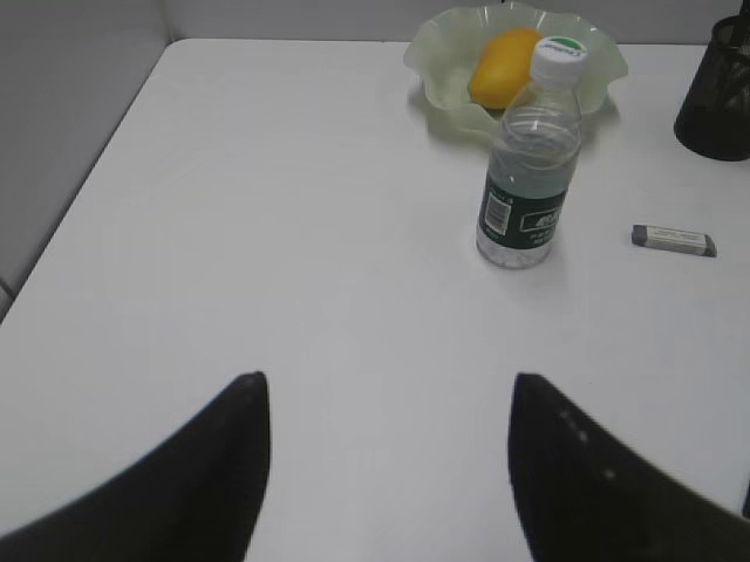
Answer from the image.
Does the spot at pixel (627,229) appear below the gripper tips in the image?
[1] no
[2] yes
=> [1] no
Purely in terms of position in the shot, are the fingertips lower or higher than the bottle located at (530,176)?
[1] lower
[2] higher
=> [1] lower
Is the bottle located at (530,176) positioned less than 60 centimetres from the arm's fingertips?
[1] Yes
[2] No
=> [1] Yes
